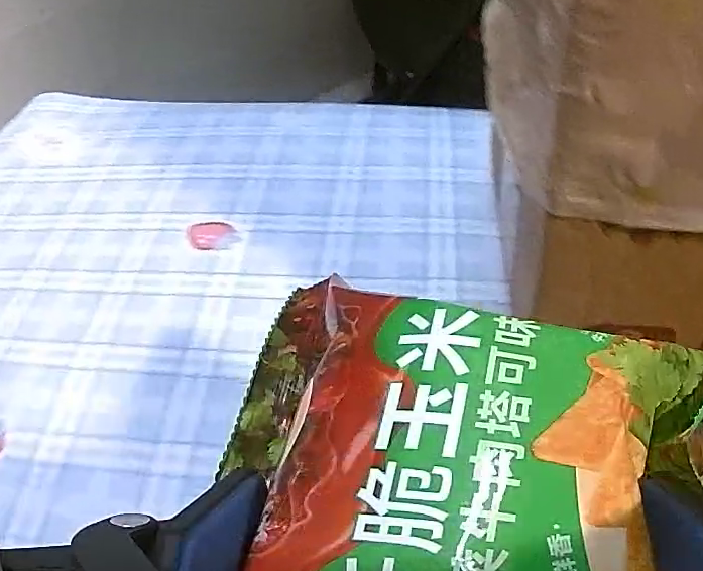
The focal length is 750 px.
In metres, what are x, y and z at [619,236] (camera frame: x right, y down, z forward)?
(0.082, -0.015, 0.220)

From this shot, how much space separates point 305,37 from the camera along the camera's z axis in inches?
52.34

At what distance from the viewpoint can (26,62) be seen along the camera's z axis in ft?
3.242

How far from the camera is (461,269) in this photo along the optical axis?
0.360 meters

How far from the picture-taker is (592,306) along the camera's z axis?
240 millimetres

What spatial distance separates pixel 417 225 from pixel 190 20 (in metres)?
0.906

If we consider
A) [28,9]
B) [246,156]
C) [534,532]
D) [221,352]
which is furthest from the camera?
[28,9]

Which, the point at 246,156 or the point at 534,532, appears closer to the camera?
the point at 534,532

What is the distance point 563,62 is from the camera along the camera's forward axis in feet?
0.612

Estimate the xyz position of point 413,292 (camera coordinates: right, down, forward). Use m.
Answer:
(0.028, 0.003, 0.348)

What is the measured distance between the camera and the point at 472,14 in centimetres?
116.8

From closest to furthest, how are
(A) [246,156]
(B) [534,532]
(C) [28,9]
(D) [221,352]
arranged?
1. (B) [534,532]
2. (D) [221,352]
3. (A) [246,156]
4. (C) [28,9]

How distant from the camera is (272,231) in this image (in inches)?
15.40

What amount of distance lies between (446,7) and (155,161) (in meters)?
0.885

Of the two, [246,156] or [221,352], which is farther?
[246,156]

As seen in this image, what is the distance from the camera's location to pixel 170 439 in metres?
0.288

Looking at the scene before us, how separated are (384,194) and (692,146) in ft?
0.767

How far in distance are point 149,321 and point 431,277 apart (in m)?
0.134

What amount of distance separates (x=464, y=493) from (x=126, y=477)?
198mm

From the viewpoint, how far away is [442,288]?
35.0cm

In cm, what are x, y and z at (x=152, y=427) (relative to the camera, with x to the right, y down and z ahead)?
(-8.1, 5.6, 29.3)

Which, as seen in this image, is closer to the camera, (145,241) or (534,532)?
(534,532)

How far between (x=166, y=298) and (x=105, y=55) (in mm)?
863
